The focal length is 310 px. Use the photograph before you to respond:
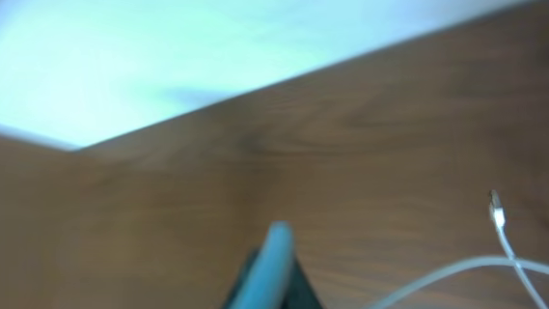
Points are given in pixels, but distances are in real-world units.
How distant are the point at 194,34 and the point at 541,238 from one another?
478 millimetres

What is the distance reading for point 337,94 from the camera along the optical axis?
1.602ft

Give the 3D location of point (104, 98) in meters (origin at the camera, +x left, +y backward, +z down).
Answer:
(0.357, -0.644, -0.119)

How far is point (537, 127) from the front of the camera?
341mm

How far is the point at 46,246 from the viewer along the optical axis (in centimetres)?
87.4

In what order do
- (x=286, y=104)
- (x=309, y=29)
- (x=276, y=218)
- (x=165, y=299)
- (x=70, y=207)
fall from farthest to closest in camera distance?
(x=70, y=207) → (x=165, y=299) → (x=286, y=104) → (x=276, y=218) → (x=309, y=29)

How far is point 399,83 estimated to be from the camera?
0.437 metres

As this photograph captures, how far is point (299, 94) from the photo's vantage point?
52.8 cm

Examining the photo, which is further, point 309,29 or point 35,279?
point 35,279

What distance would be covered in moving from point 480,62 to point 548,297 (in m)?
0.262

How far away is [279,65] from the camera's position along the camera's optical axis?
1.714 feet

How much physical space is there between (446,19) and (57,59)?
59.4cm

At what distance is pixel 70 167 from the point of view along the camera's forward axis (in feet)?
3.135

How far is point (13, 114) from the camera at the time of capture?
2.414 ft

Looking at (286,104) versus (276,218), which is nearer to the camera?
(276,218)

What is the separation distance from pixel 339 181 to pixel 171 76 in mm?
348

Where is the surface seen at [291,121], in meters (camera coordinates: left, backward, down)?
(-0.028, -0.523, -0.055)

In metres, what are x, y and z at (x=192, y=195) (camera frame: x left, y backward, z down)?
(0.163, -0.615, 0.082)

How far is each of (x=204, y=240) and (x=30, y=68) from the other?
436 millimetres

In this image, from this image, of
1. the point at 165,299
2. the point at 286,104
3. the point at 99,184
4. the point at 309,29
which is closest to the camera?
the point at 309,29

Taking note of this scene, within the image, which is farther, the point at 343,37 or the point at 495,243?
the point at 343,37

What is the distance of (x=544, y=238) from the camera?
0.316m

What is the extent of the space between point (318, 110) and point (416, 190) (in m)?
0.188
